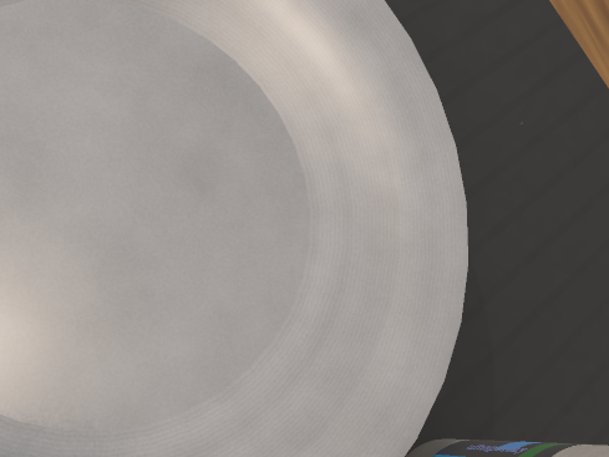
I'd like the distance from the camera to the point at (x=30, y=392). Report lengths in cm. Its depth is about 19.5 cm.
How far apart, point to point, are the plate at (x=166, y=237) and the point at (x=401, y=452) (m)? ~0.092 m
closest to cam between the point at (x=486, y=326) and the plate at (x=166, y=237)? The plate at (x=166, y=237) is closer to the camera.
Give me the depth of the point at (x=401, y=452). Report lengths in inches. It's roughly 8.4 in from the lens.
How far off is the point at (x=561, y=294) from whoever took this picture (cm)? I'd estimate 27.6 cm.
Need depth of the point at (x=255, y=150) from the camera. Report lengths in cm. The point at (x=255, y=150) sits about 23.7 cm away.
